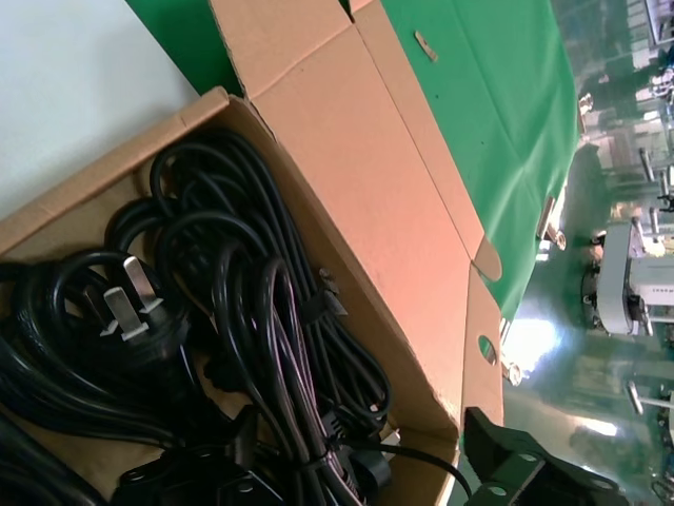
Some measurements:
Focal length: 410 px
Relative to the camera, the spot at (224, 314) sits at a depth of 0.14 m.
Relative to the camera, the spot at (539, 335) sits at a depth of 2.58 m.
Relative to the camera, the spot at (593, 157) sits at a depth of 3.63 m.
Relative to the camera, the spot at (637, 266) sits at a depth of 2.90 m.
Relative to the camera, the spot at (629, 310) sits at a depth of 2.88 m.
Relative to the camera, the spot at (209, 272) sits at a depth of 0.18 m.
The range from the camera to the spot at (272, 269) is 0.15 m.
As the crow flies, the spot at (209, 272) to the spot at (539, 335) is 2.78 m.
